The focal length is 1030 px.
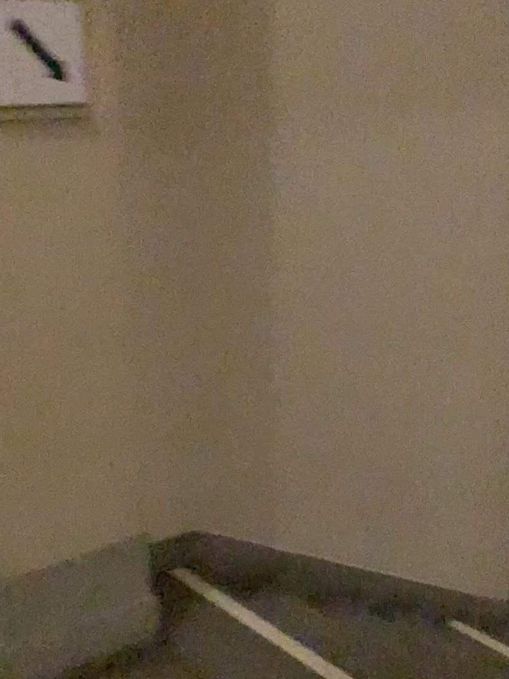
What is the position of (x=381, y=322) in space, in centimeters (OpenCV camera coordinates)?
(43, -6, 350)

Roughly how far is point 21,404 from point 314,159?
1322mm

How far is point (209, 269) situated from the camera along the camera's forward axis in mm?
3022

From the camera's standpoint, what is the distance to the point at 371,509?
3653 mm

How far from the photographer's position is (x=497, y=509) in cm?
410

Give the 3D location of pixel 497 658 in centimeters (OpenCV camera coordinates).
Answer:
(82, 107, 342)

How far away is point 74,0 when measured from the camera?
219 centimetres

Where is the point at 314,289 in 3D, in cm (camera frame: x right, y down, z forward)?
(19, -16, 329)

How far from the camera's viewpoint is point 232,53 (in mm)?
2923

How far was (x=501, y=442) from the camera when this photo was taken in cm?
404

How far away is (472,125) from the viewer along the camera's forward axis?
11.7 feet

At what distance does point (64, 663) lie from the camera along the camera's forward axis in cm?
251

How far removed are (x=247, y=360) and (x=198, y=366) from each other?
177 millimetres

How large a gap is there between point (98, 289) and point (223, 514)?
1.13 m

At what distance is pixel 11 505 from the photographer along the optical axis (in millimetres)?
2344

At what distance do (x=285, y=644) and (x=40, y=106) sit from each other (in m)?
1.46
